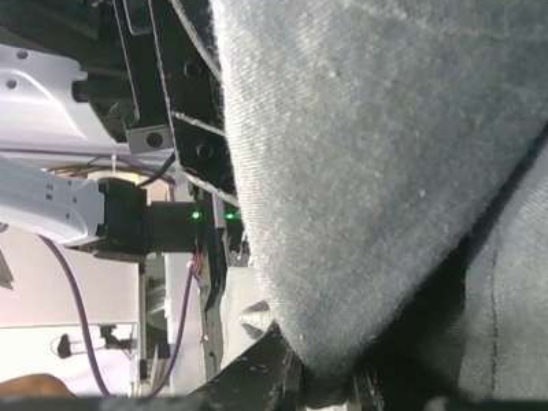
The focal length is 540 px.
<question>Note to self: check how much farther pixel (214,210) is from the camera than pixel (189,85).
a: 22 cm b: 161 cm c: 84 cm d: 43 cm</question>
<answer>d</answer>
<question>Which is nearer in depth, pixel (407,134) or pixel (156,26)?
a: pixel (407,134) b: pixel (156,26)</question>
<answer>a</answer>
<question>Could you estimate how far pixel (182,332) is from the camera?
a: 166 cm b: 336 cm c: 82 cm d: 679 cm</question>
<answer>c</answer>
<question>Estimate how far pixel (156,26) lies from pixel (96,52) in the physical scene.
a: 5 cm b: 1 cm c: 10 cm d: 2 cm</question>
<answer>c</answer>
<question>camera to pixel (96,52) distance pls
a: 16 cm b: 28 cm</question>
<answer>b</answer>
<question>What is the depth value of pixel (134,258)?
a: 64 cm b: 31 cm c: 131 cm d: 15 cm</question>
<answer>a</answer>
